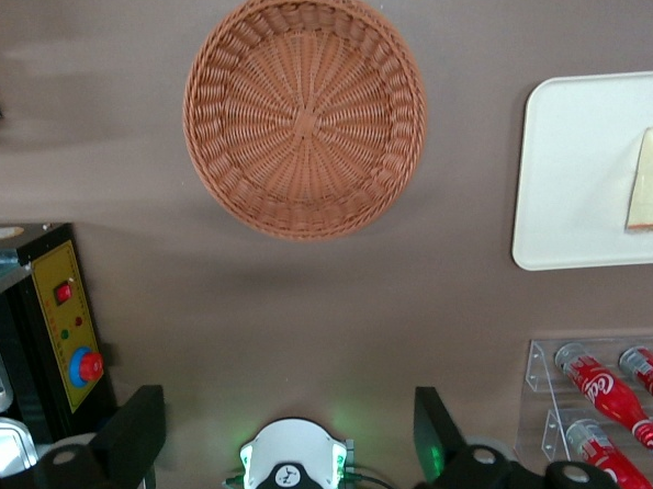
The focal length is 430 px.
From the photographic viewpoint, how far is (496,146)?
580 millimetres

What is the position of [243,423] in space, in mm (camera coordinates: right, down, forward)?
(-145, 312, 729)

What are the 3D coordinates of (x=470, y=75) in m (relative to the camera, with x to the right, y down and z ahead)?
(0.184, -0.217, 0.551)

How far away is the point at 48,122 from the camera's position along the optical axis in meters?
0.564

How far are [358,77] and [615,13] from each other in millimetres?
322

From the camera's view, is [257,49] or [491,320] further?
[491,320]

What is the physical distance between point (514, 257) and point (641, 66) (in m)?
0.287

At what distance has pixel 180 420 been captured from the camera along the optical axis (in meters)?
0.726

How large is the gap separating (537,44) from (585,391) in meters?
0.497

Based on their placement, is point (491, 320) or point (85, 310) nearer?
point (85, 310)

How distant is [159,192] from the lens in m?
0.596

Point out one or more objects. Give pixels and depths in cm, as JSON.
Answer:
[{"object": "tray", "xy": [574, 173], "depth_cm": 59.3}]

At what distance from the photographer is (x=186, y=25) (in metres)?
0.528

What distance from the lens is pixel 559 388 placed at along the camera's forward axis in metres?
0.707

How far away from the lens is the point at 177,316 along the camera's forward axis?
2.164 ft

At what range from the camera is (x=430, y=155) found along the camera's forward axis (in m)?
0.583

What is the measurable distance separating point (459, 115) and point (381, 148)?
0.371 feet

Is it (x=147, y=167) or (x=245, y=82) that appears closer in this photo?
(x=245, y=82)
